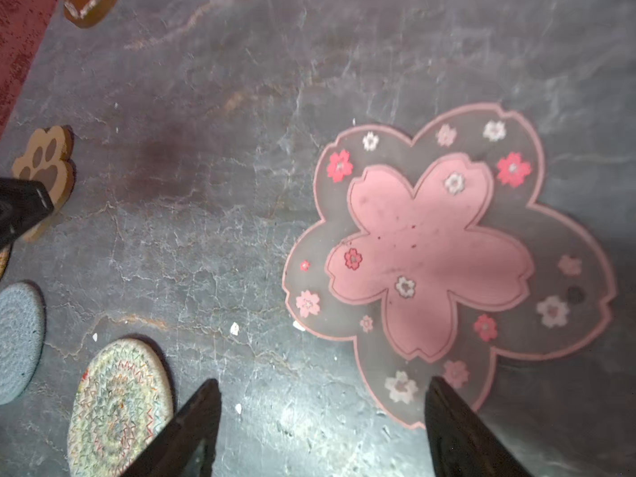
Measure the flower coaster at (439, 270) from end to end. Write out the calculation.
True span ≈ 13.3 cm
Opposite edges: (306, 329), (536, 198)
Apparent span = √((536 − 306)² + (329 − 198)²) = 265 px
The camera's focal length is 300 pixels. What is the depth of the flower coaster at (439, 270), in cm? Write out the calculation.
Depth = focal length × true span / apparent span = 300 × 13.3 / 265 = 15.1 cm
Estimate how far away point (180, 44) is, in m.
0.282
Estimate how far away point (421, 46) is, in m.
0.181
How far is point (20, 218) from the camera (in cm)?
13.1
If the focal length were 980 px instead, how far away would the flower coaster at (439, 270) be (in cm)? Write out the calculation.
Depth = focal length × true span / apparent span = 980 × 13.3 / 265 = 49.2 cm
